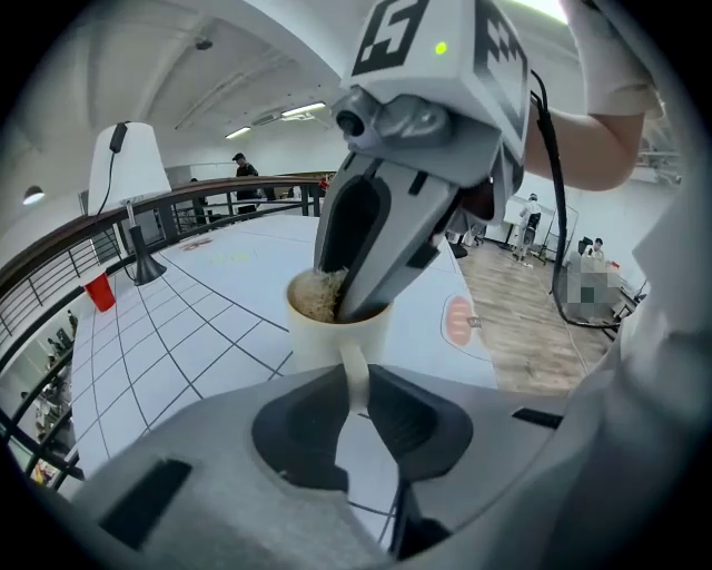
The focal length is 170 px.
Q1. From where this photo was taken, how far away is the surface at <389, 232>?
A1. 8.3 cm

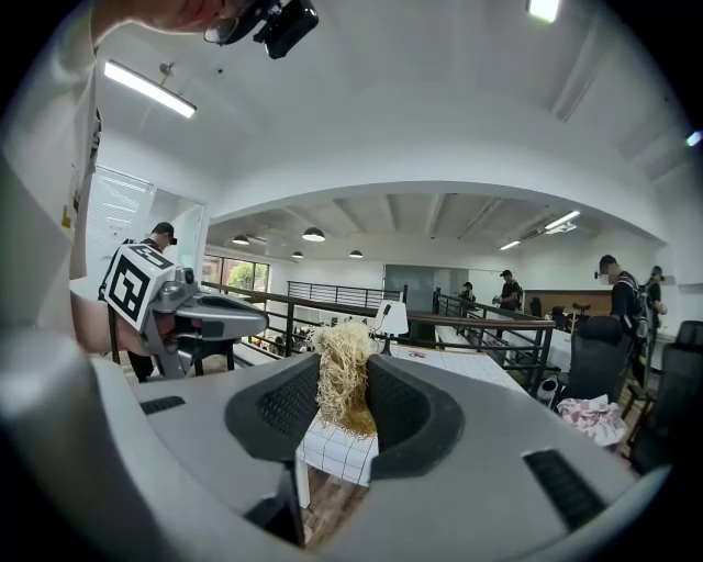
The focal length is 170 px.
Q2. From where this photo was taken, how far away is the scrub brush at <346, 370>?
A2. 9.1 cm

